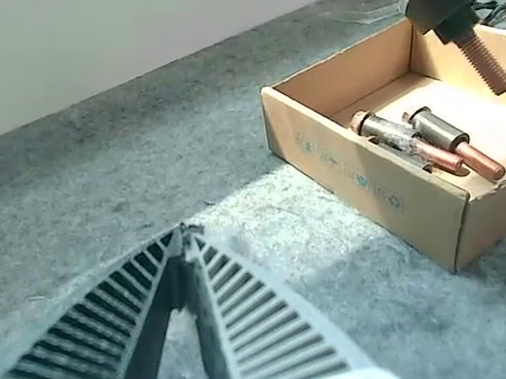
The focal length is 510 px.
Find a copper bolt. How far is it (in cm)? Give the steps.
Location: (498, 80)
Edges: (464, 36), (505, 90)
Size in the image = √((505 − 464)² + (90 − 36)²) = 68 px
Physical size ≈ 3.0 cm
Depth = focal length × physical size ÷ size in the image = 510 × 3.0 ÷ 68 = 22.5 cm
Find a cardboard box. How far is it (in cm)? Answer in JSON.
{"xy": [450, 215], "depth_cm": 24.2}
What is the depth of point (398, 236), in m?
0.285
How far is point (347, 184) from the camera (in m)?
0.303
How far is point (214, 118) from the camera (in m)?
0.424
